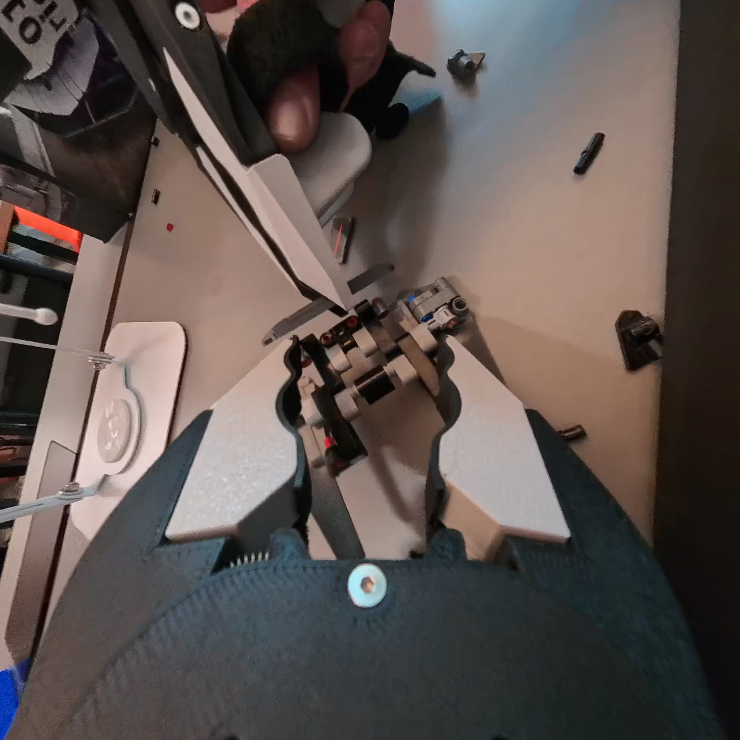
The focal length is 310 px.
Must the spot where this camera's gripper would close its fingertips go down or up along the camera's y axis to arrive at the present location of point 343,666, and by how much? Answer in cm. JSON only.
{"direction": "down", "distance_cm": 5.5}

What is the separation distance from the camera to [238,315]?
254 mm

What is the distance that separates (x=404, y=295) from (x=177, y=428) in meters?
0.23

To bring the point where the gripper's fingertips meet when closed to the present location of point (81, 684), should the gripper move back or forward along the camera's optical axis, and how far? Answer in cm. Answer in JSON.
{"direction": "back", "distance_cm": 10.9}

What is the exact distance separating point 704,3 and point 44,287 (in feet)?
4.68

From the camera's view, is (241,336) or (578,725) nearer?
(578,725)

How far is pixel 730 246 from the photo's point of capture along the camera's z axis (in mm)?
101

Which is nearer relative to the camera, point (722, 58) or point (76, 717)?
point (76, 717)

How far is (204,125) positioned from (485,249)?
131mm

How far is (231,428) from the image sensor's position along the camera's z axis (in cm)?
8.4

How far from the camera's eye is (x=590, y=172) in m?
0.14

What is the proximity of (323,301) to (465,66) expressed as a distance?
6.20 inches

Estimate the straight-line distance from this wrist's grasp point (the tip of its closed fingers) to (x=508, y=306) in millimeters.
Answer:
68

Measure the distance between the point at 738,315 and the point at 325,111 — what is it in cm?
16.5

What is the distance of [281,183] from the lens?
0.11 metres

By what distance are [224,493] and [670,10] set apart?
9.82 inches

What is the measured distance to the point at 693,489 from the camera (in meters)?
0.10

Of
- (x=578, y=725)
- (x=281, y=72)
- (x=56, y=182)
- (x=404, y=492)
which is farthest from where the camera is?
(x=56, y=182)

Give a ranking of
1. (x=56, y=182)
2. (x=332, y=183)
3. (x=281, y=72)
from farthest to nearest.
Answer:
(x=56, y=182) > (x=332, y=183) > (x=281, y=72)

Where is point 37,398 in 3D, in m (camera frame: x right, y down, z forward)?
(-1.016, 0.087, 0.950)

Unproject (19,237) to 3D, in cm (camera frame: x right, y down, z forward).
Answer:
(-151.5, -57.4, 134.2)

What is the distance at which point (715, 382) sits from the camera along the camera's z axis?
0.10 metres

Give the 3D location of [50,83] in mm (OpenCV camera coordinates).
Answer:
(-333, -299, 324)

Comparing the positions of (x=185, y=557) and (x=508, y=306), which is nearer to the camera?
(x=185, y=557)

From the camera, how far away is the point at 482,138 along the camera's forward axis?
16.8 centimetres

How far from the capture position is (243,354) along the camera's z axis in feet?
0.80

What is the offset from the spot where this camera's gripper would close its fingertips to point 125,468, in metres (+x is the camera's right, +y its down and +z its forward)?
(-0.234, 0.110, 0.144)
